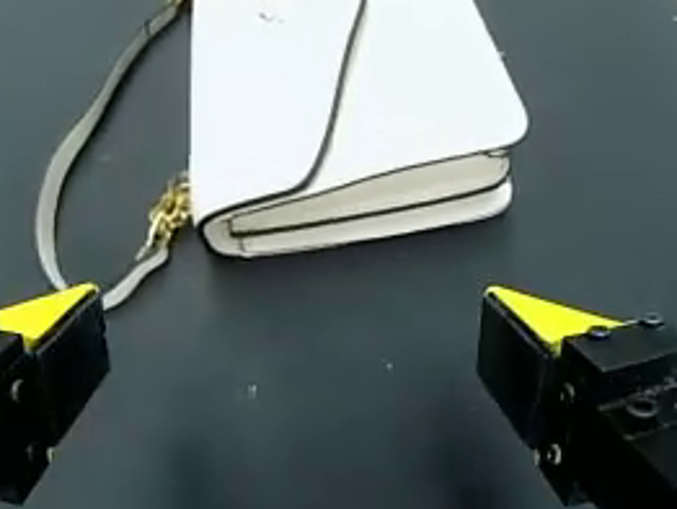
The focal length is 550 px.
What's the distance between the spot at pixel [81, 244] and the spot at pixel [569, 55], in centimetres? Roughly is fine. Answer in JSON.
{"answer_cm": 28}
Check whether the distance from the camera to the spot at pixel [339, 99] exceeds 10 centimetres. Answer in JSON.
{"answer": true}
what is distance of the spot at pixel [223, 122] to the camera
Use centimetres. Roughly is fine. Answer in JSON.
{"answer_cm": 22}
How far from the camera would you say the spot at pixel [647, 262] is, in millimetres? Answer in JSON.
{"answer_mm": 229}
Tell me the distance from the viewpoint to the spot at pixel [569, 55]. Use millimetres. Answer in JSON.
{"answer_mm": 274}
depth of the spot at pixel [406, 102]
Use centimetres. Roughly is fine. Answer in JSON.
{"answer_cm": 20}
